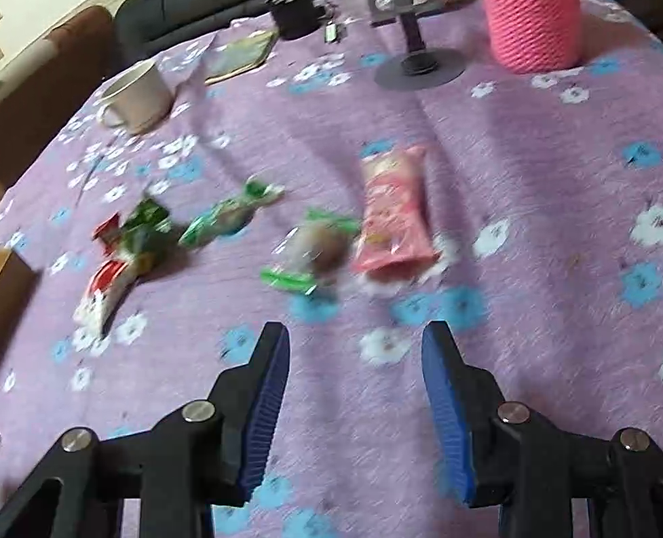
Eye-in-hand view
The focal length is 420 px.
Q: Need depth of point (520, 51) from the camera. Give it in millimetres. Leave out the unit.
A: 256
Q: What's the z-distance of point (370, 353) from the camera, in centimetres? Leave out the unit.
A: 18.5
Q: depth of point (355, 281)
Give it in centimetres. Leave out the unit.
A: 21.3
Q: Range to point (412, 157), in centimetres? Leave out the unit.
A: 24.1
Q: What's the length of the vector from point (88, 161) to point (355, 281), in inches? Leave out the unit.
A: 17.0
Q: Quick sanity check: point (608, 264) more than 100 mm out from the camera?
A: Yes
